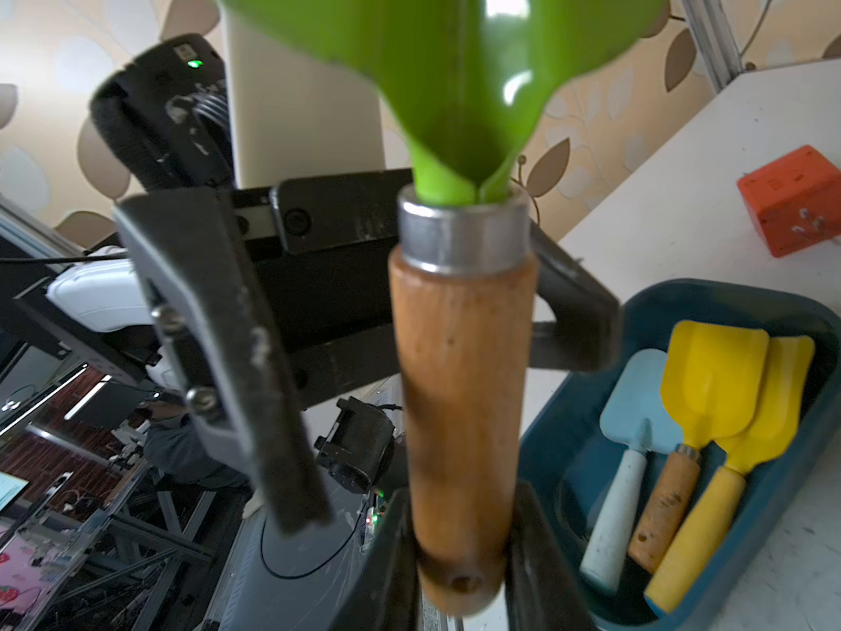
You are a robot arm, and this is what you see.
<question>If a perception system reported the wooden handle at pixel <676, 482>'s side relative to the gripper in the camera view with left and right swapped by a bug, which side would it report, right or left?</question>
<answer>left</answer>
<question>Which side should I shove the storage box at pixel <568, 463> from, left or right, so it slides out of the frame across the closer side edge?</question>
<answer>left</answer>
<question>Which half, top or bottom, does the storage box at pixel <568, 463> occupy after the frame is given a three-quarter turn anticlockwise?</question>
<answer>bottom</answer>
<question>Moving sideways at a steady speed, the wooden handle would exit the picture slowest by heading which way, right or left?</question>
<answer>left</answer>
